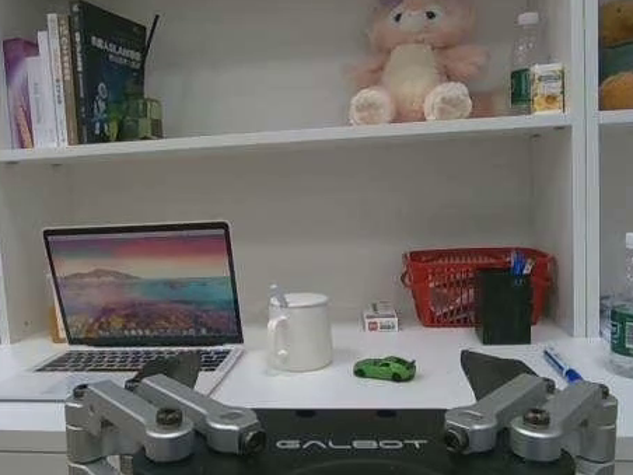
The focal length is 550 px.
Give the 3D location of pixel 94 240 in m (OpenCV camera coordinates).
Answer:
(-0.341, 0.004, 0.836)

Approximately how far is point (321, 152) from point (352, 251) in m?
0.211

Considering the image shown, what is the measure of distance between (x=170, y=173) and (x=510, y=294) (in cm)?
71.5

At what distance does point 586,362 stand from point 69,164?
3.404ft

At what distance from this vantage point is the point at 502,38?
3.440ft

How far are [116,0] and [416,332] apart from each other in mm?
898

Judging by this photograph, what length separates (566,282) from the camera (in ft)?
2.906

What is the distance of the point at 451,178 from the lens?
1.089 metres

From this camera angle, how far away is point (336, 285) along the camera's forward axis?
113.4 cm

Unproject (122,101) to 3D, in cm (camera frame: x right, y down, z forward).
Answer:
(-36.8, -25.8, 102.9)

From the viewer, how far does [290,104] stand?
3.642ft

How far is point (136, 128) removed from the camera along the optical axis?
102.2 centimetres

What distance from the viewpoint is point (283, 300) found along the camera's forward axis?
759 millimetres

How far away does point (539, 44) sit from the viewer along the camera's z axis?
915mm

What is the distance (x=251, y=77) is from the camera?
1.114 m

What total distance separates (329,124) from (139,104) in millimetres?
368

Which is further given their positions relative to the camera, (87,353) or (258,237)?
(258,237)

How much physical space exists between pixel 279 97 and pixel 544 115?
0.513m

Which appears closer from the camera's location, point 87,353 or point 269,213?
point 87,353

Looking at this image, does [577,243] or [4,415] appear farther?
[577,243]

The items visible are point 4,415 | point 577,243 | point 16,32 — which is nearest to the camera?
point 4,415

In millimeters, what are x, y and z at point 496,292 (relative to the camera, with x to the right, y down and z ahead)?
(272, 83, 835)

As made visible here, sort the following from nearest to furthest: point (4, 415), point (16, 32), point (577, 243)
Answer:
1. point (4, 415)
2. point (577, 243)
3. point (16, 32)
